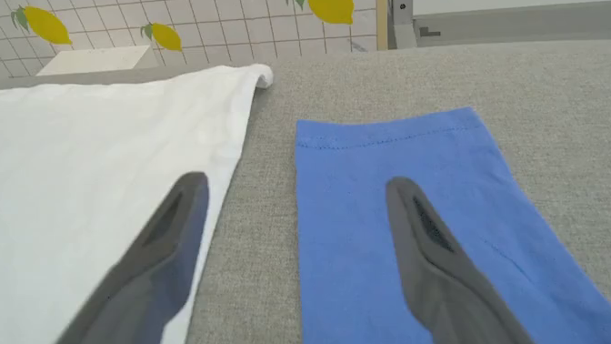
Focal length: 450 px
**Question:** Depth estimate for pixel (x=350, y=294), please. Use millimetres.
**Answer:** 180 millimetres.

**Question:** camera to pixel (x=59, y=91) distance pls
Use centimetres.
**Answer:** 32.0 centimetres.

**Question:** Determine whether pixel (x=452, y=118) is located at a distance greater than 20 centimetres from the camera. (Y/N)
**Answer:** Y.

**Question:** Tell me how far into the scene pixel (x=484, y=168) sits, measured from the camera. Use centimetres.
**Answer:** 22.2 centimetres.

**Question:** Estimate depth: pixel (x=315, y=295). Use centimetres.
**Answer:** 18.2 centimetres.

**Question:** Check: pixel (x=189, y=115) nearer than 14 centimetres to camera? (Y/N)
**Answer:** N.

